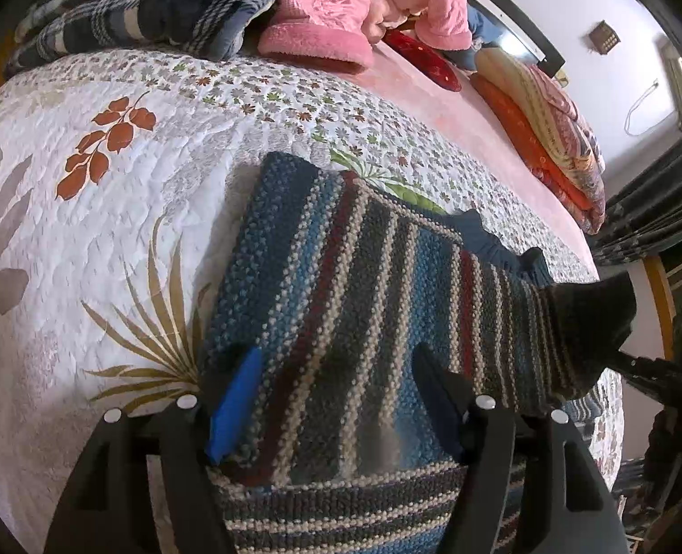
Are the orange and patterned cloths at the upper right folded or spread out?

Folded in a stack

Range to point (374, 514)? Report lengths in centimeters. Reply in plain English.

The depth of point (374, 514) is 10.0cm.

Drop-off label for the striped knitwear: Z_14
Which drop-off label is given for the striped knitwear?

Z_14

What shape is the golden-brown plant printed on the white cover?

It is a fan of long, pointed leaves spreading from one point.

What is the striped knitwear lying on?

A bed with a floral cover

